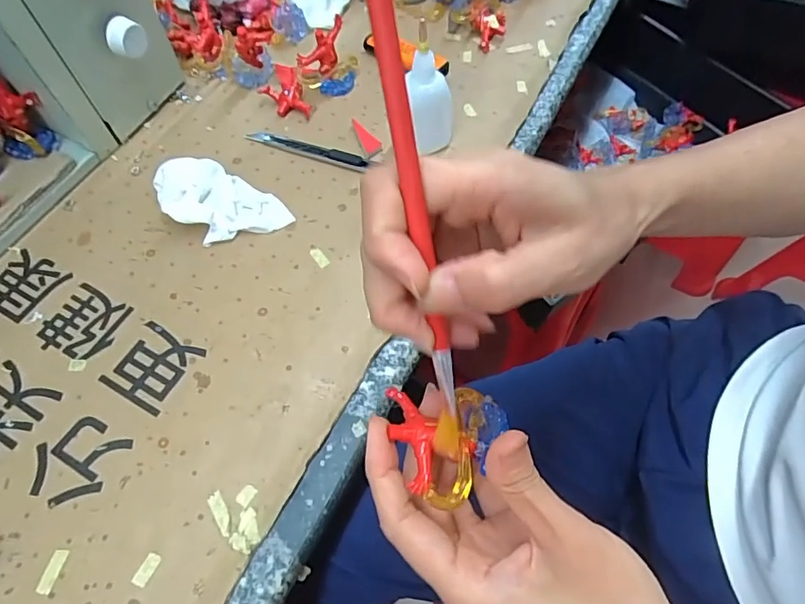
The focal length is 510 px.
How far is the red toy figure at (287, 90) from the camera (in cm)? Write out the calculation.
Edge pixels: (284, 64), (284, 117)
True span ≈ 4.4 cm
Apparent span = 117 - 64 = 53 px
Distance from the camera = focal length · true span / apparent span = 510 · 4.4 / 53 = 42.3 cm
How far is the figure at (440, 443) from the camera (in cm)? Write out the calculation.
Edge pixels: (387, 428), (508, 428)
True span ≈ 5.3 cm
Apparent span = 508 - 387 = 121 px
Distance from the camera = focal length · true span / apparent span = 510 · 5.3 / 121 = 22.3 cm
